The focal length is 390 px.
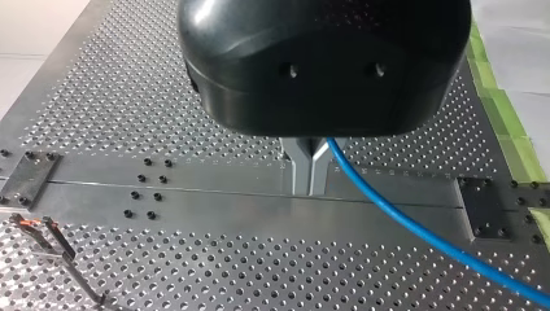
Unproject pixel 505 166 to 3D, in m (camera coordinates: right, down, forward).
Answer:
(0.335, -0.002, 0.587)

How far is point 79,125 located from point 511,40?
83.5cm

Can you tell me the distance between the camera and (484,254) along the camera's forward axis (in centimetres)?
49.3

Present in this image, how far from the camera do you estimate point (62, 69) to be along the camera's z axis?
2.344ft

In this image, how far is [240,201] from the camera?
536 mm

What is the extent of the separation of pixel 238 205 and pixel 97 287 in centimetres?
19.2

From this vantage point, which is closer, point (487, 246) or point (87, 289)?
point (87, 289)

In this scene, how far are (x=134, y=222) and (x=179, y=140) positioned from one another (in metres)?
0.152

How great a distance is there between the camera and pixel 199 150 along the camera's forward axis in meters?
0.594

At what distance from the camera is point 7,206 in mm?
516

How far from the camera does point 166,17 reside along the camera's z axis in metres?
0.838

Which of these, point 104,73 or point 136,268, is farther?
point 104,73

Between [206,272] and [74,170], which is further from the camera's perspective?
[74,170]

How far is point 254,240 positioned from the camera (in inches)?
19.73

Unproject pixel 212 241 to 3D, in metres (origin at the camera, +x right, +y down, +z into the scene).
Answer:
(-0.085, 0.093, 0.496)

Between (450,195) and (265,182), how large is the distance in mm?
259

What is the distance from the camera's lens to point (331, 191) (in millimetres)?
551
